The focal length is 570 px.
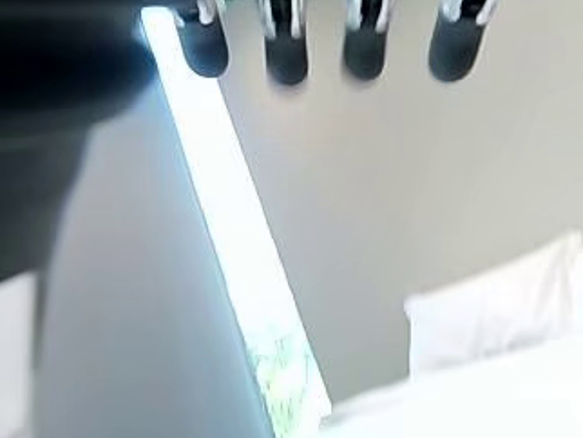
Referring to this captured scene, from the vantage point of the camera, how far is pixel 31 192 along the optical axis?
6.8 centimetres

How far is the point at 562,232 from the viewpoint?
873 millimetres

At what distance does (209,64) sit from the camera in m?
0.203

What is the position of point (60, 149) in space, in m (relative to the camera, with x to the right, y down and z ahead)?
(-0.027, -0.008, 0.065)

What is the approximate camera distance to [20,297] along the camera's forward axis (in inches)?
3.39

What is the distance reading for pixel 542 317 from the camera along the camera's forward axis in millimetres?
860

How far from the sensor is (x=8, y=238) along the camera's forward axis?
6.9 cm

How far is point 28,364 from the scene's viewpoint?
9.5 centimetres

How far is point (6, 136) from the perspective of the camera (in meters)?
0.060

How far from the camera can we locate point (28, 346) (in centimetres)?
9.3
